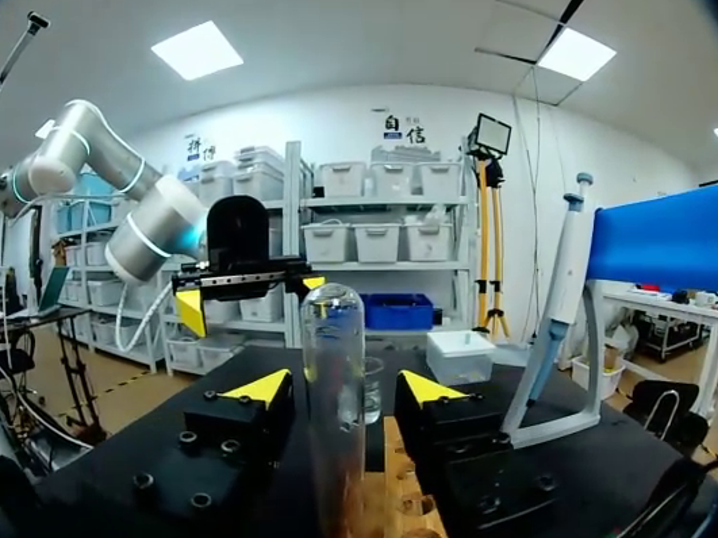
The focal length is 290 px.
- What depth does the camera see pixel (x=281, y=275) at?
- 0.29 metres
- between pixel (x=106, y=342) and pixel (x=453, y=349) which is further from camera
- Pixel (x=106, y=342)
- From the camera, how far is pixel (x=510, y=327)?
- 2.22 metres
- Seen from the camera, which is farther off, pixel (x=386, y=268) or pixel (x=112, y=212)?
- Pixel (x=112, y=212)
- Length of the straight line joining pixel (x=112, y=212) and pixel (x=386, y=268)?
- 2.79 metres
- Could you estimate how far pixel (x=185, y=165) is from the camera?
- 2.42 metres
